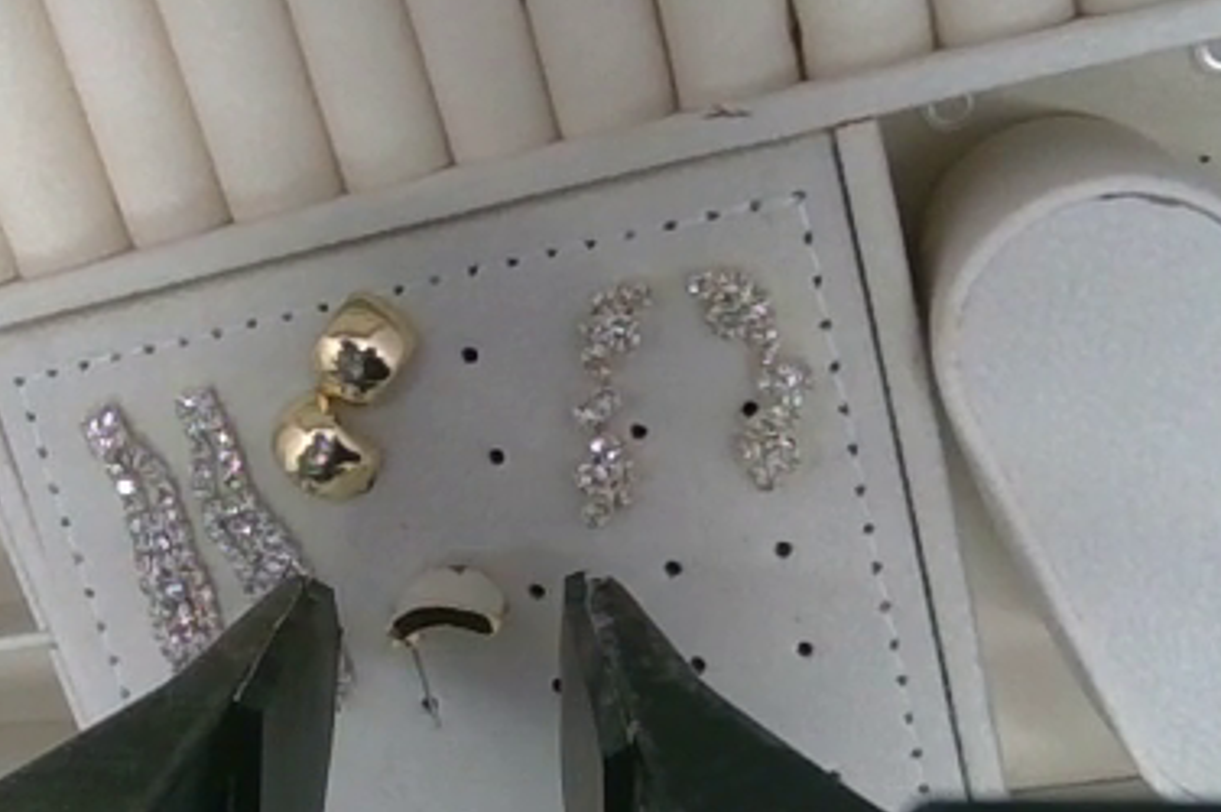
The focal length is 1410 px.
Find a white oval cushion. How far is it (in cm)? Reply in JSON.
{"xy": [1183, 475], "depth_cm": 13.2}
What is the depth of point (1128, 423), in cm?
13.2
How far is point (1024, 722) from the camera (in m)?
0.166
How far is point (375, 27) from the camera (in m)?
0.151
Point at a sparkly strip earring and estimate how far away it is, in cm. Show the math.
Pixel: (735, 300)
Edge pixels: (732, 269), (789, 473)
Span in the image = sqrt((789 - 732)**2 + (473 - 269)**2) = 212 px
Actual span ~ 2.2 cm
Distance = focal length * actual span / span in the image = 1410 * 2.2 / 212 = 14.6 cm
